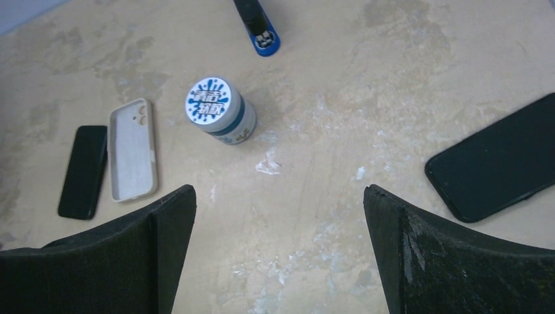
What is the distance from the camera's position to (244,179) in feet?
1.189

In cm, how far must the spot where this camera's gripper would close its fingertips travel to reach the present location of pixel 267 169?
20.8

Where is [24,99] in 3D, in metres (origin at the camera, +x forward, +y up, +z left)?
(0.529, 0.117, 0.487)

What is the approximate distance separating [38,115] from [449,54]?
661 mm

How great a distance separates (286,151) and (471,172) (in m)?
0.199

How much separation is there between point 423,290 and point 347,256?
0.229 meters

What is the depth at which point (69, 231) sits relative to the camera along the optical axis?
427 millimetres

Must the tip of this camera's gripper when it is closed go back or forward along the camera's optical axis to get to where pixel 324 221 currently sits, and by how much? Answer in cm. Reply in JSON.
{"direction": "forward", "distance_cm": 17.2}

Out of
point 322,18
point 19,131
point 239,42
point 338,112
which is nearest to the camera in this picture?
point 338,112

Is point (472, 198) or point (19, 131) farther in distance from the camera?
point (19, 131)

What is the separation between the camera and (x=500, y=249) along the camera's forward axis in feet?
0.214

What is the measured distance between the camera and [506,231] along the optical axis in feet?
0.888

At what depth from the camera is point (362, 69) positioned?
0.351 meters

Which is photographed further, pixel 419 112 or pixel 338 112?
pixel 338 112

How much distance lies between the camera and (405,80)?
33.2 cm

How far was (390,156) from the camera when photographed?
0.317m

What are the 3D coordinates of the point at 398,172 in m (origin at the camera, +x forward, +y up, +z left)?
(0.311, -0.012, -0.127)

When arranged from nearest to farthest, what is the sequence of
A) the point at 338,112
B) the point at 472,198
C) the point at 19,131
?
the point at 472,198 < the point at 338,112 < the point at 19,131

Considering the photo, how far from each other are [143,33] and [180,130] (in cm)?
20.6

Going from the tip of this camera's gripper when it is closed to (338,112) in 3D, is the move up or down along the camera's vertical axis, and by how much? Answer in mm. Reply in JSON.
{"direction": "up", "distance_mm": 76}

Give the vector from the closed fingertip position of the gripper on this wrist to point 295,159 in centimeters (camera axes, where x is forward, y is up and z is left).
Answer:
(19.9, 1.8, -1.7)

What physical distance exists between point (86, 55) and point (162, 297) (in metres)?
0.559

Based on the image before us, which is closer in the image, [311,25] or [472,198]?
[472,198]

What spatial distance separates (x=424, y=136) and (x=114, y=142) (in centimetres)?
43.6

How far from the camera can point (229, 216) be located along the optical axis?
0.357 metres

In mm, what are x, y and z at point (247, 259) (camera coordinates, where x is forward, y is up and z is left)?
(338, -116, 42)

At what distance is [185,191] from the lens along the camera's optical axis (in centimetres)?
13.3
